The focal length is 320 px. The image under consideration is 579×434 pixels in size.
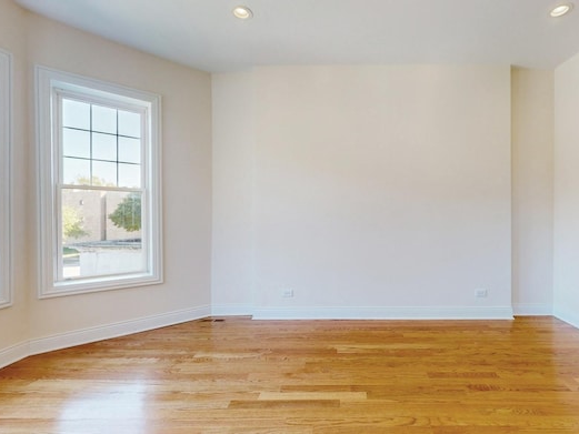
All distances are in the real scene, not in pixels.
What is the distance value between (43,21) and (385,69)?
3.22 metres

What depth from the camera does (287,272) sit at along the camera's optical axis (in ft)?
11.9

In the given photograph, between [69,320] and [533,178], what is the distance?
499 cm

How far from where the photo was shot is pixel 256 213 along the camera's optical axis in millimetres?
3656

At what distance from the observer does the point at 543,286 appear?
135 inches

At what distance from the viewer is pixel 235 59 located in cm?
347

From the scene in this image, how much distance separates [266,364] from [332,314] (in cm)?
125

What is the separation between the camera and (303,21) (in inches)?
108

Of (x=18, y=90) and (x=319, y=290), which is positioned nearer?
(x=18, y=90)

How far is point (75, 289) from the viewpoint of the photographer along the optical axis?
10.0 feet

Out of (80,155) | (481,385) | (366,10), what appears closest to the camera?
(481,385)

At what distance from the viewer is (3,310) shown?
266 centimetres

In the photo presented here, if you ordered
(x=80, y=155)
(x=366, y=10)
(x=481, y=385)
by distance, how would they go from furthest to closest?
(x=80, y=155) > (x=366, y=10) > (x=481, y=385)

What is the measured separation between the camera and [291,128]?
11.8ft

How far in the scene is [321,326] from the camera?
10.9 ft

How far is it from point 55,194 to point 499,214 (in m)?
4.43

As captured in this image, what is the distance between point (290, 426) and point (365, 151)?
272 cm

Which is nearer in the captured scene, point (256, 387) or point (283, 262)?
point (256, 387)

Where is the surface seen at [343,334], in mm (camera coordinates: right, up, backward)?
(547, -1161, -3087)

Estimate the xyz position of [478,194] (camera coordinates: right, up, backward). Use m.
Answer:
(2.11, 0.25, -3.36)

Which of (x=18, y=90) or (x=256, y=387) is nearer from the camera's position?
(x=256, y=387)

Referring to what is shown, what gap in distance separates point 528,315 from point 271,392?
312 cm

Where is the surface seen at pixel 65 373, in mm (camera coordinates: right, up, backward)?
(-1663, -1170, -2511)
